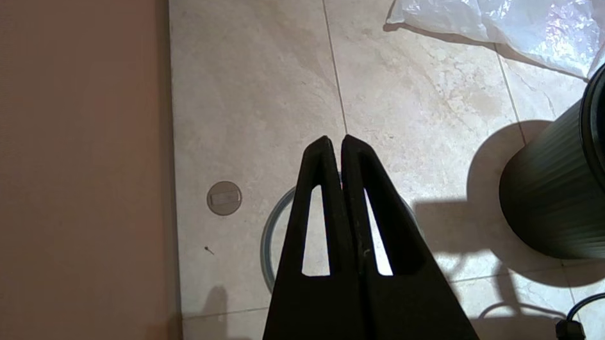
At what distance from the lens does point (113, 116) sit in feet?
1.683

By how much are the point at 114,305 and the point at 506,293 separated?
56.7 centimetres

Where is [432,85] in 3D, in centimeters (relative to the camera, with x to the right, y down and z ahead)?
(23.5, -15.4, 77.3)

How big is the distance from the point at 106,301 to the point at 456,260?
513 millimetres

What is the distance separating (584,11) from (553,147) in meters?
0.458

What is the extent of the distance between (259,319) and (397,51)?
536mm

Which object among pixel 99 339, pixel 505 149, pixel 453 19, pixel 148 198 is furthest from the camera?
pixel 453 19

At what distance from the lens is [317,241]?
693 mm

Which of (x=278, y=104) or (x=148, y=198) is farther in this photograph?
(x=278, y=104)

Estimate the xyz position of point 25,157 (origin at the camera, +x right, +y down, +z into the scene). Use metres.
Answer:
(-0.221, -0.010, 0.331)

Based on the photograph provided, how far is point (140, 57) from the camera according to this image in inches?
25.11

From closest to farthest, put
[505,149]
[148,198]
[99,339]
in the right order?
[99,339] → [148,198] → [505,149]

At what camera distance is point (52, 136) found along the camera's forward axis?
1.225ft

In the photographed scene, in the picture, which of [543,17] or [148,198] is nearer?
[148,198]

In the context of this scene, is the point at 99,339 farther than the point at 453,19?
No

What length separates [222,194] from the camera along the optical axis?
27.99 inches

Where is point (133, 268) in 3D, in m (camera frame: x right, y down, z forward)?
(-0.207, 0.121, 0.511)

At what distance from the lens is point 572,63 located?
0.771 meters

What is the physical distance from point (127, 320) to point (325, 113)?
1.502 ft

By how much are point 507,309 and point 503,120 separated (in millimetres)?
323

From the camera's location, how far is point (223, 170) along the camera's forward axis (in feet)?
2.376

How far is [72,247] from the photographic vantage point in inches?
14.98

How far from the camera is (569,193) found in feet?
1.639
